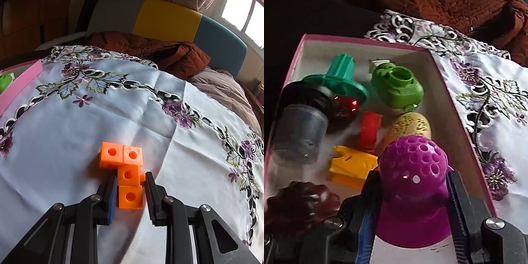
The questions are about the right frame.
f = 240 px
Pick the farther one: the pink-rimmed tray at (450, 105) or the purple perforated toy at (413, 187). That's the pink-rimmed tray.
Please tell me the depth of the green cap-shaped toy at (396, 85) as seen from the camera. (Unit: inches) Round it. I'd estimate 10 in.
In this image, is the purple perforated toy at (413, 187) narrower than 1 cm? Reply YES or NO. NO
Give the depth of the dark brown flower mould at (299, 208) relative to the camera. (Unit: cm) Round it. 12 cm or so.
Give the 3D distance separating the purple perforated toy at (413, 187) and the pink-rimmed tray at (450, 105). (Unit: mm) Looks like 204 mm.
